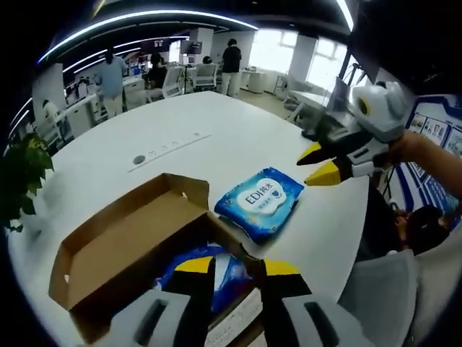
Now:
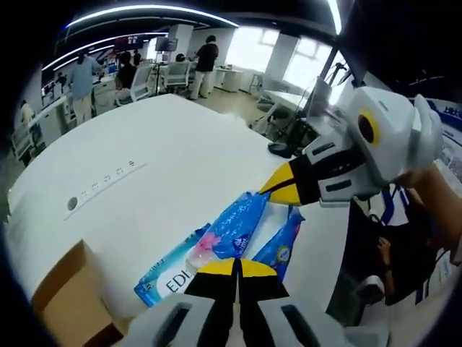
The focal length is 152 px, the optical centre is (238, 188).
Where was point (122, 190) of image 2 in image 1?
[192, 150]
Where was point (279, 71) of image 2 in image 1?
[301, 72]
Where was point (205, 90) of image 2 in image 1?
[232, 91]
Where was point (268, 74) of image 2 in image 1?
[291, 75]
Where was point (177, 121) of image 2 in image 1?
[225, 110]
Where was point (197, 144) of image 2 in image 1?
[247, 126]
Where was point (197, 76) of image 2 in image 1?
[224, 78]
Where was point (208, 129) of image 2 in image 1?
[252, 117]
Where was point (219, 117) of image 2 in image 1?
[258, 110]
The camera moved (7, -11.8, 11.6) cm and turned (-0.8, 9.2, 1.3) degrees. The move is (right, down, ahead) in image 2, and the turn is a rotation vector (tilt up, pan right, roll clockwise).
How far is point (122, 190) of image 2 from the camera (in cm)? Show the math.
In image 1: (192, 150)
Lens distortion: too large to triangulate
Depth ≈ 28.2 cm
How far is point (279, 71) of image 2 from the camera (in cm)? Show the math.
In image 1: (301, 72)
Lens distortion: too large to triangulate
Depth ≈ 308.5 cm
